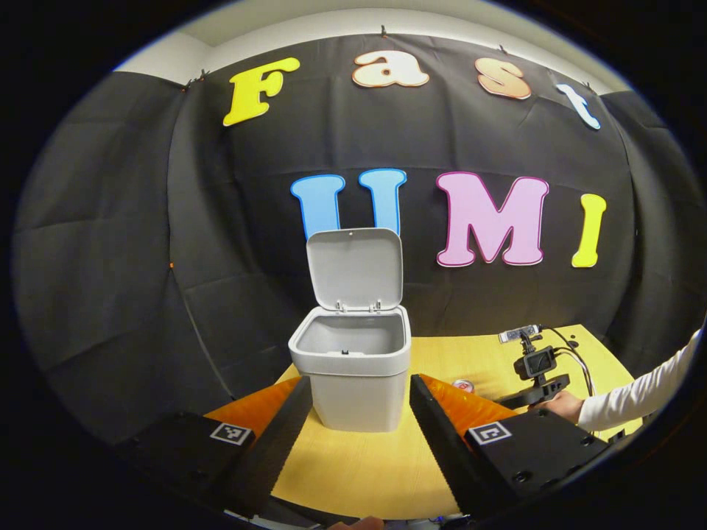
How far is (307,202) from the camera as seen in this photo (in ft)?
2.185

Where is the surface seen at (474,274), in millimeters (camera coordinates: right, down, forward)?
(377, 32, 665)

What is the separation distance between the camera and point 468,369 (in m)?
0.596

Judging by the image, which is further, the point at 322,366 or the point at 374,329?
the point at 374,329

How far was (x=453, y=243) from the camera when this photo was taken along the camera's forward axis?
2.089ft

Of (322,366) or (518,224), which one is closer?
(322,366)

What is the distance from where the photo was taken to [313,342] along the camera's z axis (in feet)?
1.559

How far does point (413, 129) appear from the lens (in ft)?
1.778

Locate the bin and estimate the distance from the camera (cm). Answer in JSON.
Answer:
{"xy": [353, 368], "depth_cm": 33.9}

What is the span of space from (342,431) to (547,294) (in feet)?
2.694

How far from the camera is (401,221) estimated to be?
2.131ft

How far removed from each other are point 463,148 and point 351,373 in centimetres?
67.7

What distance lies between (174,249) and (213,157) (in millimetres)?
384

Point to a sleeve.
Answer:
(642, 394)

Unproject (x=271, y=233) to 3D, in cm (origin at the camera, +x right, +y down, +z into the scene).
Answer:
(-26.9, -11.8, 73.3)

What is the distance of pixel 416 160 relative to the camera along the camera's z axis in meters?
0.574

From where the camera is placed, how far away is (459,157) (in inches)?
21.40

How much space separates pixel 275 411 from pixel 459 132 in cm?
74.2

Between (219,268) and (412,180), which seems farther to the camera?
(219,268)
